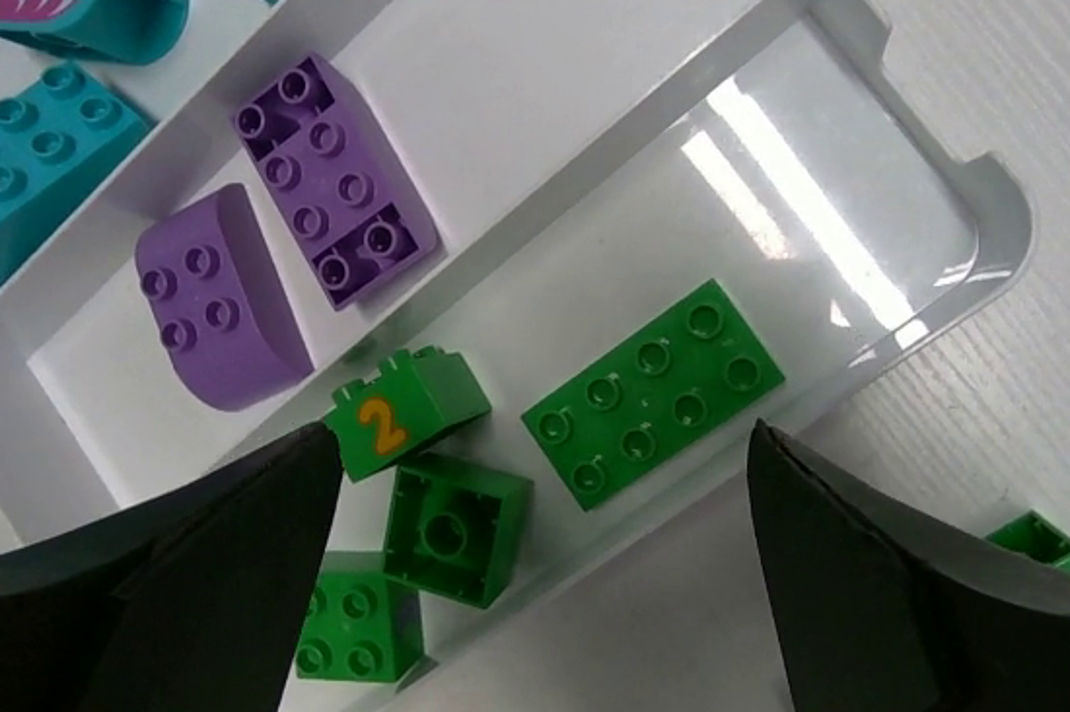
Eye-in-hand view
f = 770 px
Hey, how wide's the small green studded plastic brick @ [697, 364], in m?
0.031 m.
Need the small green studded plastic brick @ [697, 364]'s length. [m]
0.062 m.
Give an estimate of the distance between the small green studded plastic brick @ [697, 364] and the teal-blue lego @ [49, 142]. [m]
0.192 m.
